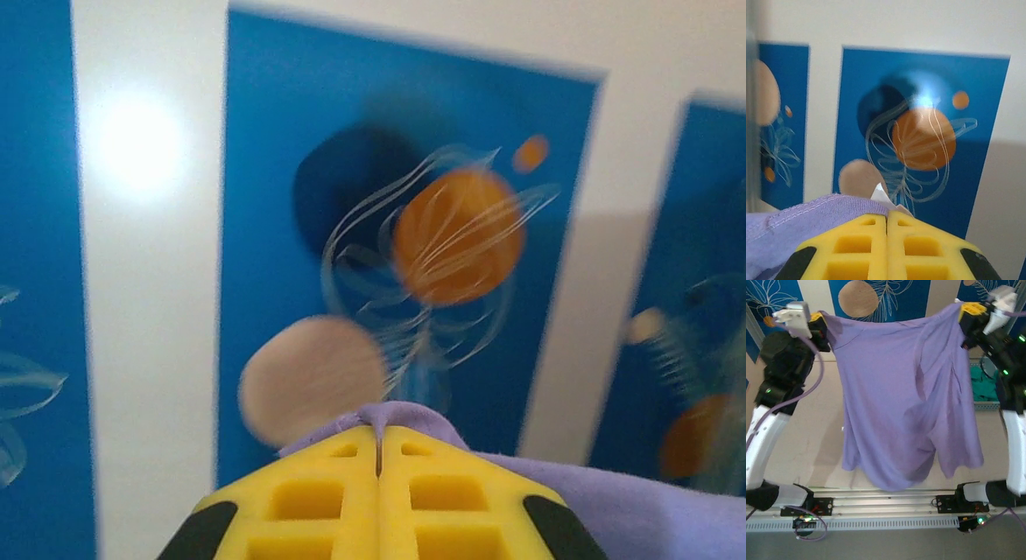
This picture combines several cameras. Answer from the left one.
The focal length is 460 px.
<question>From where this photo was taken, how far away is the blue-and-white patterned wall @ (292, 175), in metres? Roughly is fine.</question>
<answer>Depth: 0.47 metres.</answer>
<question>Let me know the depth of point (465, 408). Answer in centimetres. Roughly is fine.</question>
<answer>Close to 61 centimetres.</answer>
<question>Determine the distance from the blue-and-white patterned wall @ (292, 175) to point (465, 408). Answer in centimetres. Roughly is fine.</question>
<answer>37 centimetres or so.</answer>
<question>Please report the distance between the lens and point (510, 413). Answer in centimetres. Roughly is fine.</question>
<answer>63 centimetres.</answer>
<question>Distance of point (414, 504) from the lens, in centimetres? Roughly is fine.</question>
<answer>That's 7 centimetres.</answer>
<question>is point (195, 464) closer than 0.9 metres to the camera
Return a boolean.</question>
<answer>True</answer>
